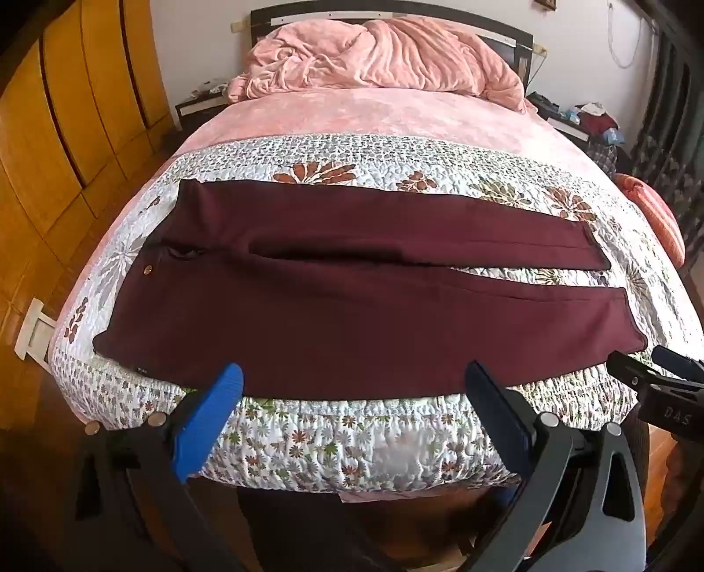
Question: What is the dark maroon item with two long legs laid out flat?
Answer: A pair of trousers

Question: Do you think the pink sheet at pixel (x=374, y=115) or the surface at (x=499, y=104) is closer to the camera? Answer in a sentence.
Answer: Comparing the pink sheet at pixel (x=374, y=115) with the surface at (x=499, y=104), the nearer to the camera is the pink sheet at pixel (x=374, y=115).

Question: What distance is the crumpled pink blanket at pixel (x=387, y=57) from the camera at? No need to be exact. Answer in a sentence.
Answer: The image puts the crumpled pink blanket at pixel (x=387, y=57) at a depth of 947 millimetres.

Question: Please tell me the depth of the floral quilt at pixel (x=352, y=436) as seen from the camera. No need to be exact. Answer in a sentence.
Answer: Seen from the camera, the floral quilt at pixel (x=352, y=436) lies at a depth of 261 millimetres.

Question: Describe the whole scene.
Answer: A bedroom is seen from the foot of a bed, where dark maroon trousers lie flat on a floral quilt. Pink bedding is bunched up by the headboard, with cluttered bedside tables on both sides and wooden panels along the left. Gripper arms reach in from the bottom of the view, one with a blue tip.

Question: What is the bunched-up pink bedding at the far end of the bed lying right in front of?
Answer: The headboard

